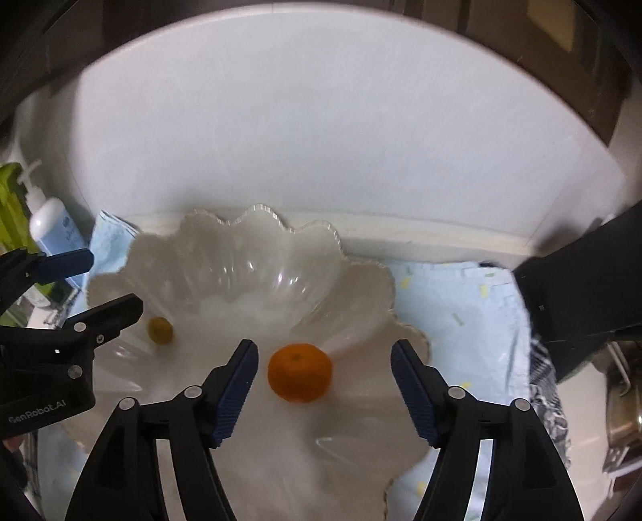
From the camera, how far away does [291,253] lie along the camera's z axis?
0.215 m

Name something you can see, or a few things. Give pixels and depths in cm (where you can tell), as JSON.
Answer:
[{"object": "scalloped glass bowl", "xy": [257, 217]}, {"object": "counter", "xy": [401, 229], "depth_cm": 24.8}, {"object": "orange", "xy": [300, 372], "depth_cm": 15.7}]

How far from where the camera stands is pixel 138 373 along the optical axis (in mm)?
163

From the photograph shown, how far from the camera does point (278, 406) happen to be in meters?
0.171

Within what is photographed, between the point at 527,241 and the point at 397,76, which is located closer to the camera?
the point at 397,76

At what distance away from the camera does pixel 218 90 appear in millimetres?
134

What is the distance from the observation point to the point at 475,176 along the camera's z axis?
0.644 feet

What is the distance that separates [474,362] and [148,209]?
0.384m

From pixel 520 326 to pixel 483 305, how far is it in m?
0.055

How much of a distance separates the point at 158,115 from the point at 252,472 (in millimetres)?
293

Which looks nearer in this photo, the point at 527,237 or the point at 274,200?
the point at 274,200

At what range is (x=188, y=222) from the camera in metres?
0.205

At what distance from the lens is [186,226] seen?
20.5cm

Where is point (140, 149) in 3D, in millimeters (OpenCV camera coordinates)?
(-171, -117, 159)

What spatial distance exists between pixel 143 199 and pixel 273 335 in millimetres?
203

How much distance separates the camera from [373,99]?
147mm

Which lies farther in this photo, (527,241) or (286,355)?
(527,241)

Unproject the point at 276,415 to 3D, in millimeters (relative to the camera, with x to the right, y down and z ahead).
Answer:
(-37, 108, 167)
